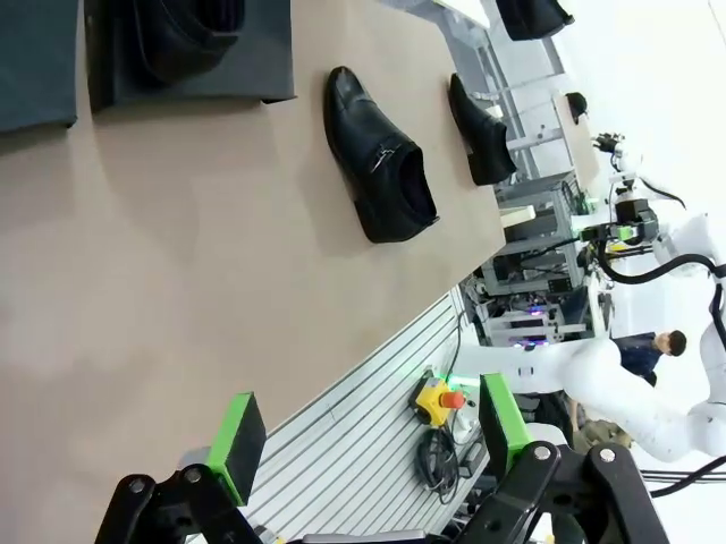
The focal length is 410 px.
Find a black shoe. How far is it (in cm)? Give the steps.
Position in the image: (379, 158)
Edges: (341, 166), (408, 138)
Size in the image = √((408 − 341)² + (166 − 138)²) = 73 px
Physical size ≈ 10.1 cm
Depth = focal length × physical size ÷ size in the image = 410 × 10.1 ÷ 73 = 56.7 cm
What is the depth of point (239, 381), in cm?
41.2
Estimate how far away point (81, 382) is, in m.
0.286
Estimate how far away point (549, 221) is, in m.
2.398
